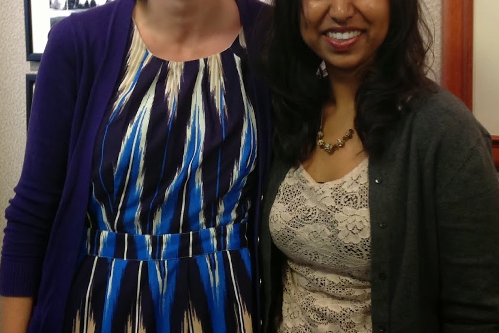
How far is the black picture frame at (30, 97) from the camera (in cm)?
158.6
